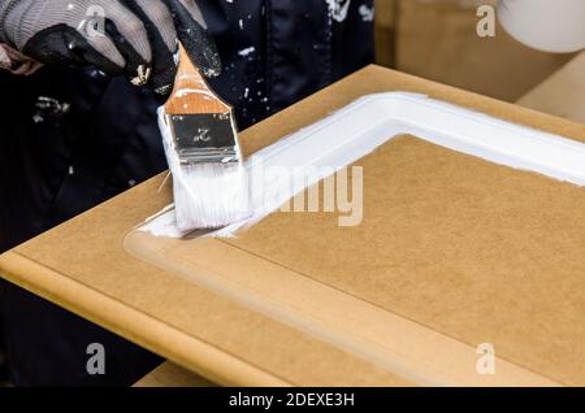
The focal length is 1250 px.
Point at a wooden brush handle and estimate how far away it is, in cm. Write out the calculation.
Position in the image: (193, 91)
Opposite edges: (180, 44), (206, 112)
Size in pixels = sqrt((206 - 180)^2 + (112 - 44)^2) = 73 px
Real size ≈ 5.3 cm
Depth = focal length * real size / size in pixels = 1250 * 5.3 / 73 = 90.8 cm
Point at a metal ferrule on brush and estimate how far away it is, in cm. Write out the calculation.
Position in the image: (204, 138)
Opposite edges: (167, 124), (239, 150)
Size in pixels = sqrt((239 - 167)^2 + (150 - 124)^2) = 77 px
Real size ≈ 5.5 cm
Depth = focal length * real size / size in pixels = 1250 * 5.5 / 77 = 89.3 cm
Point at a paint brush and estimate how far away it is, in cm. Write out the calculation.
Position in the image: (203, 153)
Opposite edges: (181, 46), (217, 227)
Size in pixels = sqrt((217 - 181)^2 + (227 - 46)^2) = 185 px
Real size ≈ 13.1 cm
Depth = focal length * real size / size in pixels = 1250 * 13.1 / 185 = 88.5 cm
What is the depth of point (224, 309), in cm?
80.5
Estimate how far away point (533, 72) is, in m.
1.169
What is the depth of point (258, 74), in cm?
116.7
